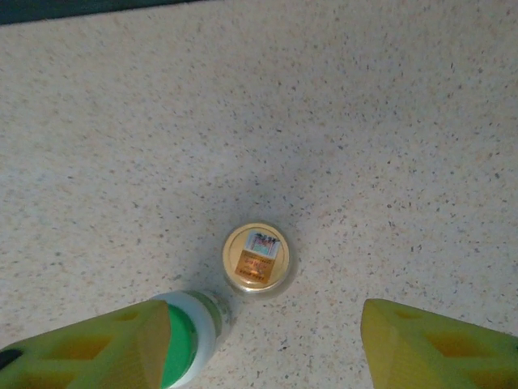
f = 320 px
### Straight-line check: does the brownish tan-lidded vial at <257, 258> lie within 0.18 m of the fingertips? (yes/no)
Yes.

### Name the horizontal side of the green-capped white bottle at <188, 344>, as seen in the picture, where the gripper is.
Right.

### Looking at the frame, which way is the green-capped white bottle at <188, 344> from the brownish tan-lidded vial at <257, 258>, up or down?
Down.

